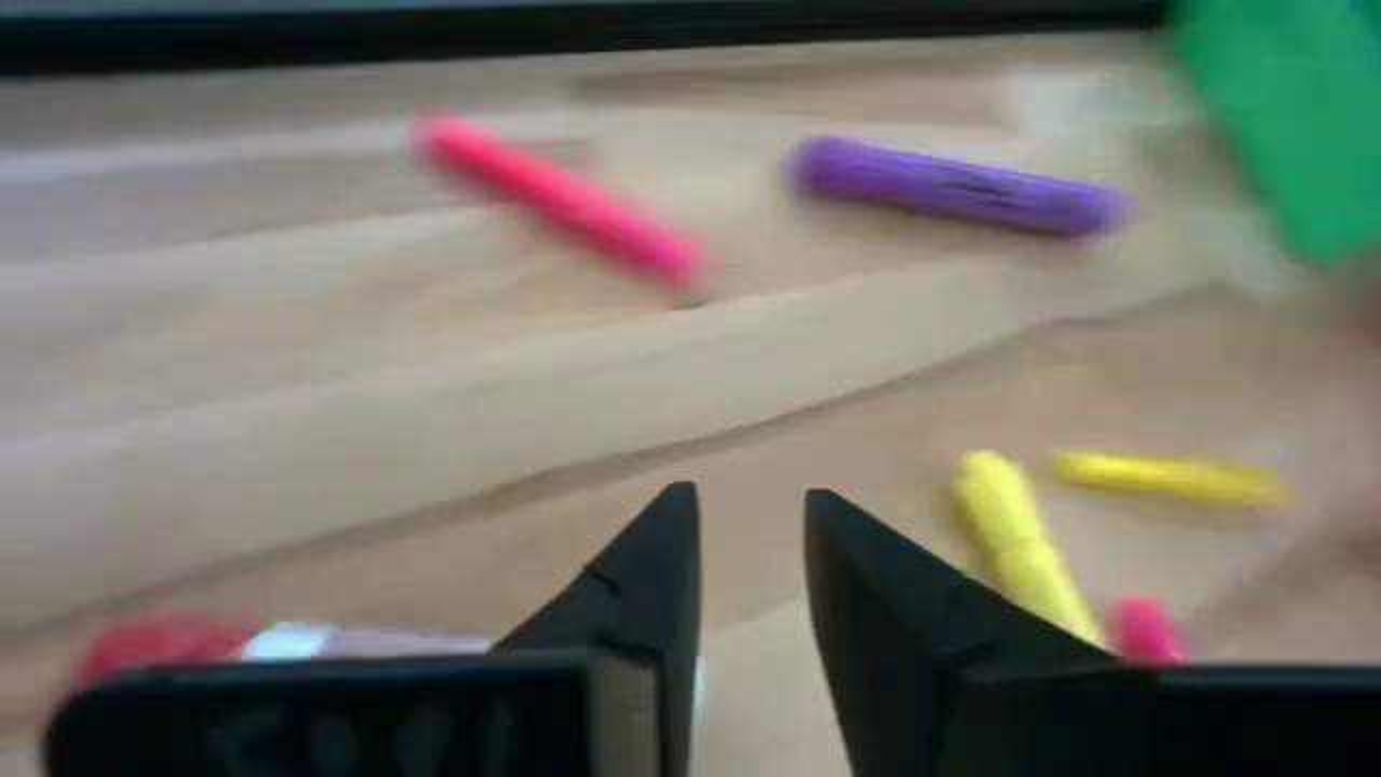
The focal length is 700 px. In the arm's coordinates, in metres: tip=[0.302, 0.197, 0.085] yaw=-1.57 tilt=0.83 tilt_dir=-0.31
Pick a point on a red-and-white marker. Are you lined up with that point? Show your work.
Red-and-white marker: at (195, 644)
Spot straight below the gripper: (643, 591)
Gap right in the picture ≈ -0.094 m
Gap up in the picture ≈ -0.016 m
Picture right, in the arm's axes = (cos(yaw), sin(yaw)) = (cos(-1.57), sin(-1.57)) = (0.001, -1.000)
Picture up, in the arm's axes = (-sin(yaw), cos(yaw)) = (1.000, 0.001)
Move = gap right × picture right + gap up × picture up = -0.094 × (0.001, -1.000) + (-0.016) × (1.000, 0.001) = (-0.016, 0.094) m
Goal = tip + move = (0.302, 0.197) + (-0.016, 0.094) = (0.286, 0.291) m
Distance to move = √((-0.016)² + 0.094²) = 0.095 m
Lined up (within 0.02 m)? 0.095 ≥ 0.02, so no
